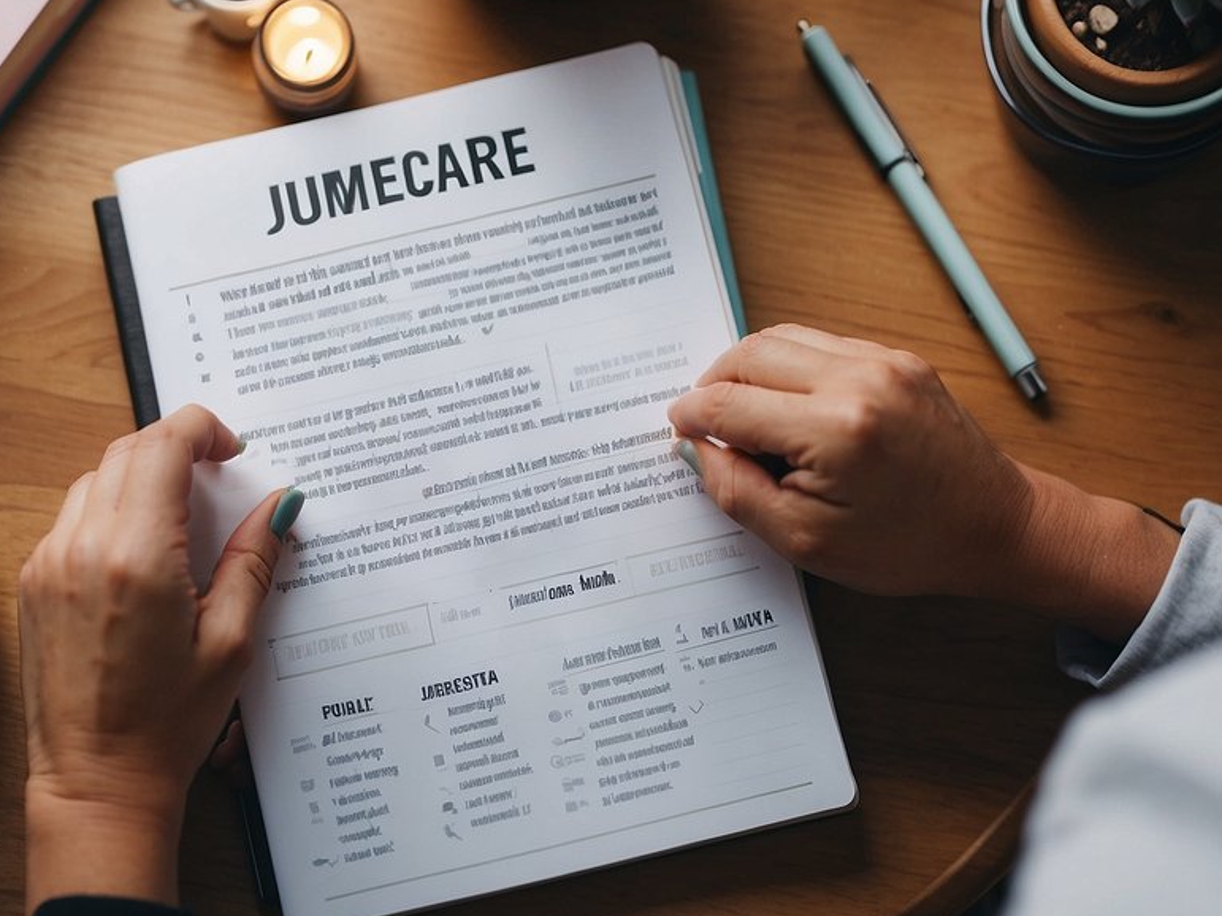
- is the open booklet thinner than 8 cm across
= No
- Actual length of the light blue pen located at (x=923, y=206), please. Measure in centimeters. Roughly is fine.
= 15
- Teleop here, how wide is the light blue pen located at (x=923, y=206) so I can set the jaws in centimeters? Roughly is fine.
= 1
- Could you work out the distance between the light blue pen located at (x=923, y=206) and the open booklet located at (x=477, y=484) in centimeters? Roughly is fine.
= 18
